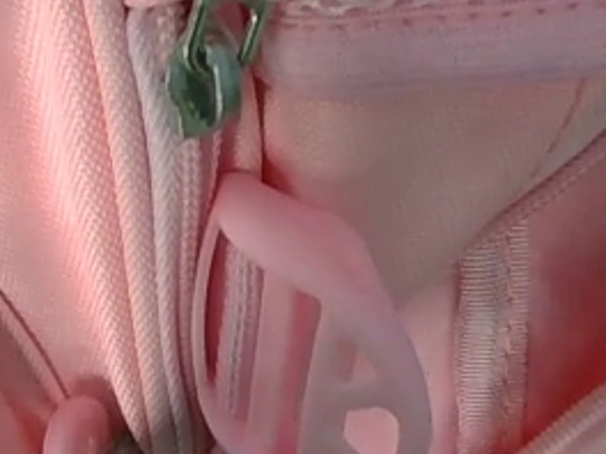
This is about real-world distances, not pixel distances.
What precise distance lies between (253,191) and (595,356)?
0.181ft

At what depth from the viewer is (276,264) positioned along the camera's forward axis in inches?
3.91

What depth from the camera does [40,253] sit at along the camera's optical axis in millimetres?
110

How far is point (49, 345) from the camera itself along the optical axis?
4.63 inches

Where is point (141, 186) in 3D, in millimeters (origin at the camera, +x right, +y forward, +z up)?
(-18, 99, 5)

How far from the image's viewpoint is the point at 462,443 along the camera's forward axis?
0.422 feet

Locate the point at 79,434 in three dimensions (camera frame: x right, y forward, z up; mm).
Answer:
(-29, 116, -27)

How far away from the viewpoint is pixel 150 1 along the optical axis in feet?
0.29

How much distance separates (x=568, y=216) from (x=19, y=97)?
0.07 meters

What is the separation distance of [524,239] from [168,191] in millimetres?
47

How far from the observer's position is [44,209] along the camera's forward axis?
10.6cm

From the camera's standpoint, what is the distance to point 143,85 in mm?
94

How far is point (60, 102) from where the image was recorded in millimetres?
95

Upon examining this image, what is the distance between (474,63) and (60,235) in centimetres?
5.2

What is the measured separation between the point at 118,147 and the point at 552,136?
5.1cm

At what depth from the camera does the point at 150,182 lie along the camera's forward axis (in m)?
0.10

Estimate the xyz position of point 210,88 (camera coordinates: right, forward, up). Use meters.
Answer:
(-0.010, 0.095, 0.015)

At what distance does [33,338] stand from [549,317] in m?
0.07
